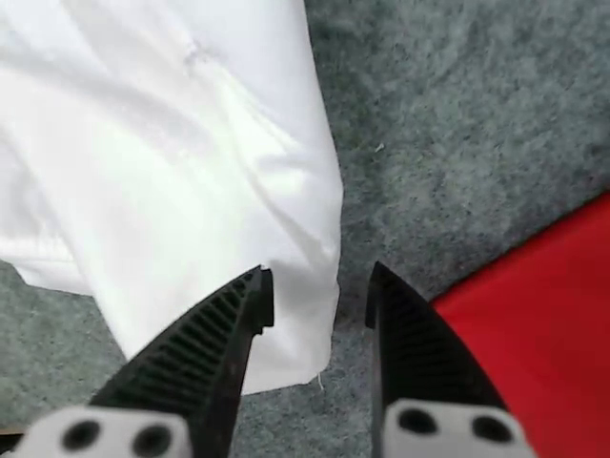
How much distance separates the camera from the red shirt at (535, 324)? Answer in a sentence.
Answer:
I'd say 16.0 centimeters.
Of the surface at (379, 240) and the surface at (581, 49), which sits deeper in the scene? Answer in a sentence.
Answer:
I'd go with the surface at (379, 240).
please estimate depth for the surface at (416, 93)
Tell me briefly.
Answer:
Maybe 13.3 centimeters.
